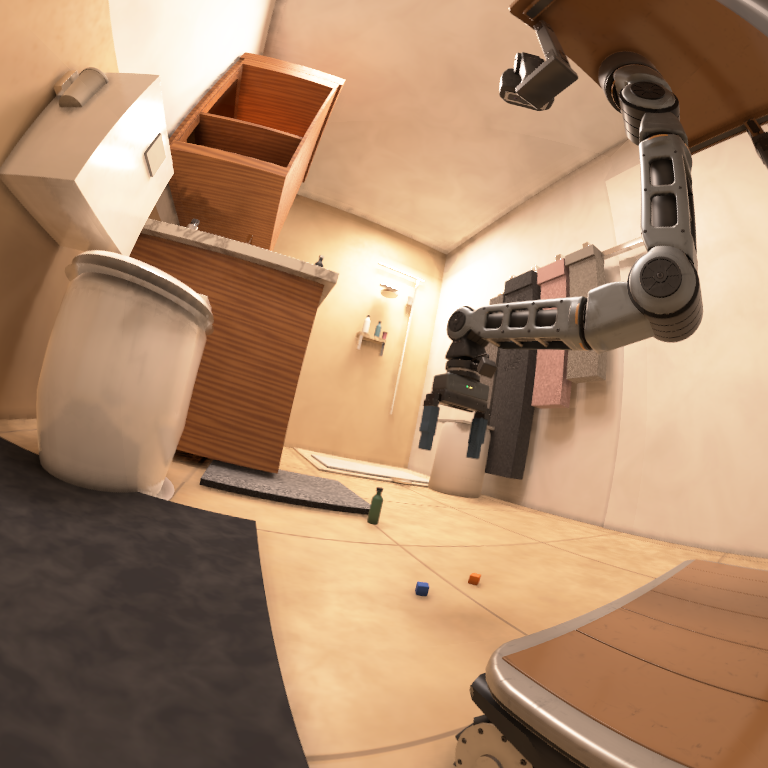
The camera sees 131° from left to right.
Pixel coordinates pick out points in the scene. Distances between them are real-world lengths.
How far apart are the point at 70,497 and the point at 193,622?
379mm

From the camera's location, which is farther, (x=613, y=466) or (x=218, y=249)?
(x=613, y=466)

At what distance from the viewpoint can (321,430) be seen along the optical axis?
3.26 meters

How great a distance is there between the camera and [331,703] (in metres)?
0.21

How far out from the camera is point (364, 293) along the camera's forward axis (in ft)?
11.65

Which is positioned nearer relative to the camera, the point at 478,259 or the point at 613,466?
the point at 613,466

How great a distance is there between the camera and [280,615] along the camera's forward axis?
0.36 m

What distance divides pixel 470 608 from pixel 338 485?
3.364ft

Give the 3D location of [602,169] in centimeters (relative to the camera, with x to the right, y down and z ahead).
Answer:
(168.9, -165.8, 182.9)

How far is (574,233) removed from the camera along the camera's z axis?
2.08m

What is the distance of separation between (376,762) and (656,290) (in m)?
0.55

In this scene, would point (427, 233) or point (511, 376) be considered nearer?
point (511, 376)

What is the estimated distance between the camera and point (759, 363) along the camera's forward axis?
795 millimetres

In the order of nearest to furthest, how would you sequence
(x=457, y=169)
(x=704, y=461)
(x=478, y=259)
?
1. (x=704, y=461)
2. (x=457, y=169)
3. (x=478, y=259)

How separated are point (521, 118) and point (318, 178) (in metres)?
2.10

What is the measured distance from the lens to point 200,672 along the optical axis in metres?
0.18

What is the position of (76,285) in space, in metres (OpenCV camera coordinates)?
(-0.609, -0.195, 0.445)

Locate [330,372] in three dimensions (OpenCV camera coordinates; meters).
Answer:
(-0.538, -0.116, 3.343)

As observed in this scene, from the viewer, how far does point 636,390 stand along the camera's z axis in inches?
56.72

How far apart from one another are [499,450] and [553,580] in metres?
1.51

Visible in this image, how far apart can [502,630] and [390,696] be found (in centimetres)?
25.5

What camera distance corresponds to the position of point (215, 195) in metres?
1.47

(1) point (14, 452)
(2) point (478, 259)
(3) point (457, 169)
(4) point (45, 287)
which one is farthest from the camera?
(2) point (478, 259)
